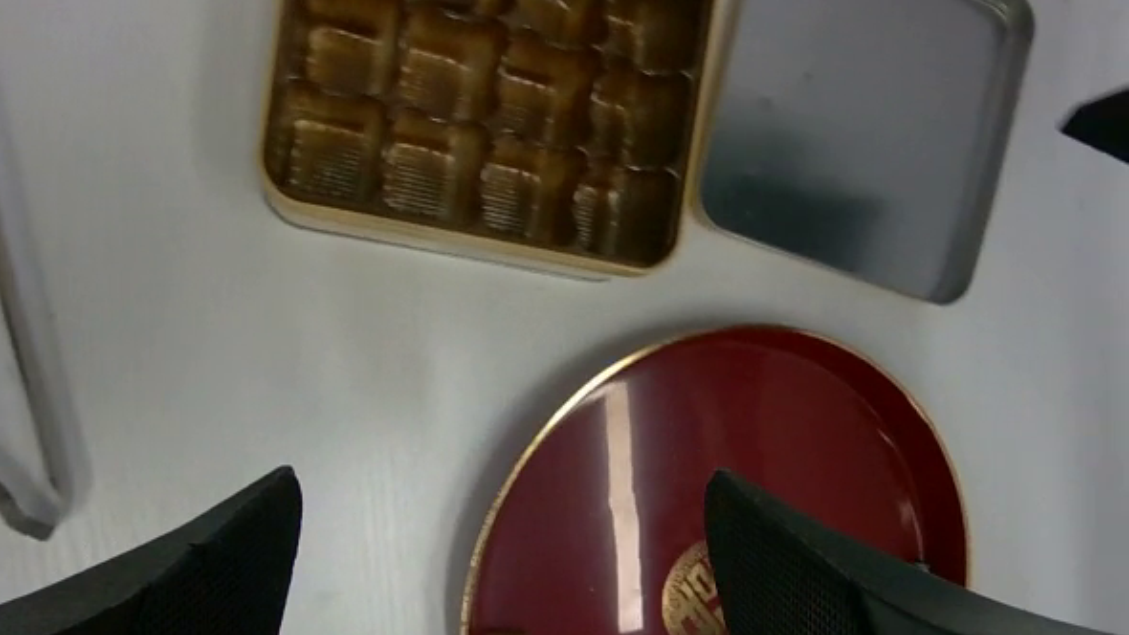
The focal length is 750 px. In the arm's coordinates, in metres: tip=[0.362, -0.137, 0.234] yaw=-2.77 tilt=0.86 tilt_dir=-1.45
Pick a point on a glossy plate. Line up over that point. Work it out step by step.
Glossy plate: pixel (590, 563)
Where the gripper would land: (379, 411)
Offset right in the picture ≈ 0.108 m
Offset up in the picture ≈ -0.082 m
Picture right, in the arm's axes = (cos(yaw), sin(yaw)) = (cos(-2.77), sin(-2.77)) = (-0.932, -0.363)
Picture up, in the arm's axes = (-sin(yaw), cos(yaw)) = (0.363, -0.932)
Move = offset right · picture right + offset up · picture up = 0.108 · (-0.932, -0.363) + (-0.082) · (0.363, -0.932) = (-0.130, 0.037) m
New position = tip + move = (0.362, -0.137) + (-0.130, 0.037) = (0.232, -0.100) m
Distance to move = √((-0.130)² + 0.037²) = 0.135 m
Lined up before the move (within 0.02 m)? 0.135 ≥ 0.02, so no
